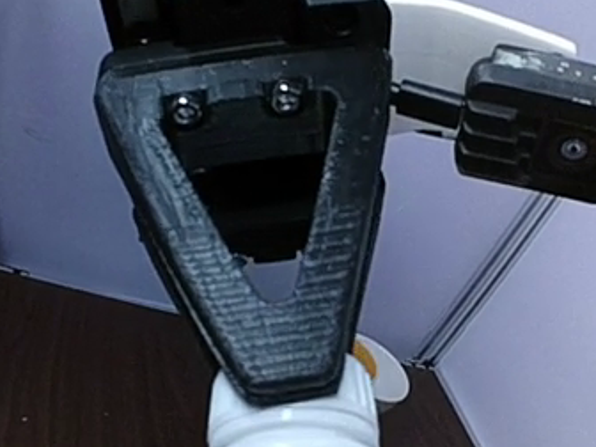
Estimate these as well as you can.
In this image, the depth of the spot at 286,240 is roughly 15 cm.
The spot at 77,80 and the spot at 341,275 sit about 58 cm from each other.
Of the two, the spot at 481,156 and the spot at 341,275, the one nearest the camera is the spot at 341,275.
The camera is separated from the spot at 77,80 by 60 cm.
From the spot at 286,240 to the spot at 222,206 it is 2 cm.
